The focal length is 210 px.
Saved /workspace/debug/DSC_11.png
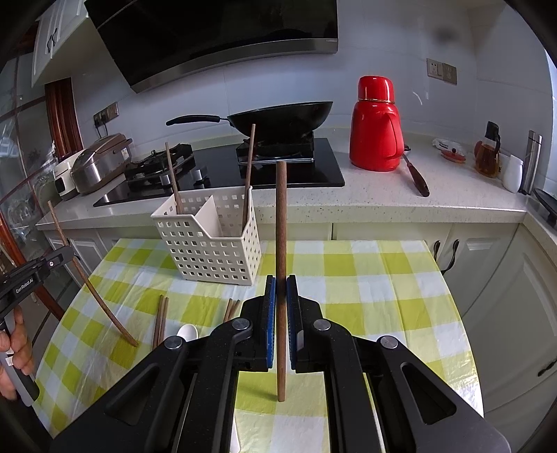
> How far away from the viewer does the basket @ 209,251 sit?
0.314 metres.
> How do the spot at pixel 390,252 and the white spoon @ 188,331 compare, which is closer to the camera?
The white spoon @ 188,331.
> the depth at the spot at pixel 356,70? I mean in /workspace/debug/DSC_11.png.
0.650 metres.
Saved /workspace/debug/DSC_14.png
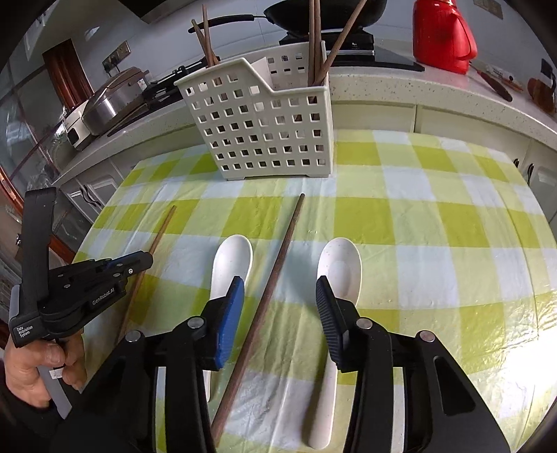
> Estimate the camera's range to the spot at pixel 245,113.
0.189 metres.
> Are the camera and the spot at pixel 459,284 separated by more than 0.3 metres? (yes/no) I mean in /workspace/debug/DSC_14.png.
No.
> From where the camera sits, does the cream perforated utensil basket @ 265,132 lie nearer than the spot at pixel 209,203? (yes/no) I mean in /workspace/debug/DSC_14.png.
Yes.
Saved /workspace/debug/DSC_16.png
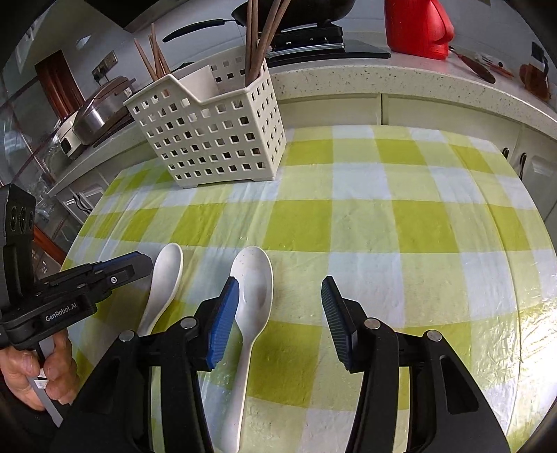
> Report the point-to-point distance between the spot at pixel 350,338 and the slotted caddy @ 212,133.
0.204 metres.
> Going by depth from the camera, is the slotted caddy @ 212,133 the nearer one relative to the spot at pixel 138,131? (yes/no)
Yes.
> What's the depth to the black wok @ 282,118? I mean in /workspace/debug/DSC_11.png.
0.452 metres.
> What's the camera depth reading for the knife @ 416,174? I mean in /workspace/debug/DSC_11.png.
0.403 metres.
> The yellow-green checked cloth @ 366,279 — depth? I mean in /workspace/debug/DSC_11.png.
0.342 metres.
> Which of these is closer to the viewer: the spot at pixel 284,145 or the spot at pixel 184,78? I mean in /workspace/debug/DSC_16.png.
The spot at pixel 184,78.
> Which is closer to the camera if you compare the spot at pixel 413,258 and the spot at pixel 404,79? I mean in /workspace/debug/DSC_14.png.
The spot at pixel 413,258.
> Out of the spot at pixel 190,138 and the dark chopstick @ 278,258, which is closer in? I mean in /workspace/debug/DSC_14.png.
The dark chopstick @ 278,258.
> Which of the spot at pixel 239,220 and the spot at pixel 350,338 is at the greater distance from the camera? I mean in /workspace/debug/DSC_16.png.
The spot at pixel 239,220.
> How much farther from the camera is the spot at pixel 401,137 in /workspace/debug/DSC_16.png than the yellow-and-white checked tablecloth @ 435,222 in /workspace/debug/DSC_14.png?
0.066 metres.
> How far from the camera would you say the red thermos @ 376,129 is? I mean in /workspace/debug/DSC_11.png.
0.422 metres.
